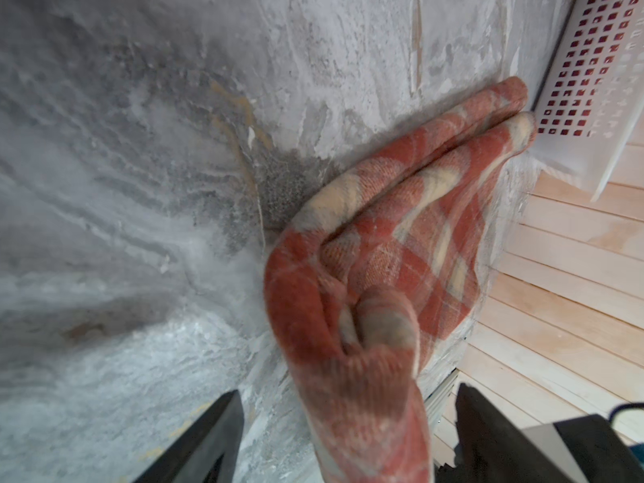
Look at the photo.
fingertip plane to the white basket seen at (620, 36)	29 centimetres
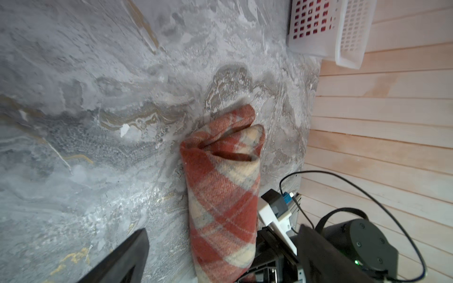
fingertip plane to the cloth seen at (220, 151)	13 centimetres
